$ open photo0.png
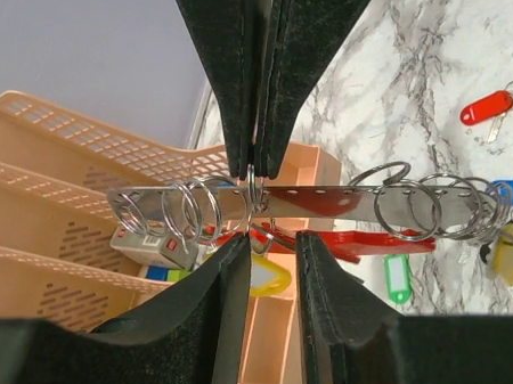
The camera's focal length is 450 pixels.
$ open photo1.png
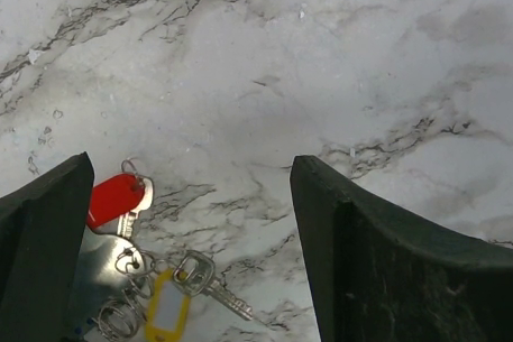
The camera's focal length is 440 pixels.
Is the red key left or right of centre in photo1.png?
left
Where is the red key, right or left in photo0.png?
right
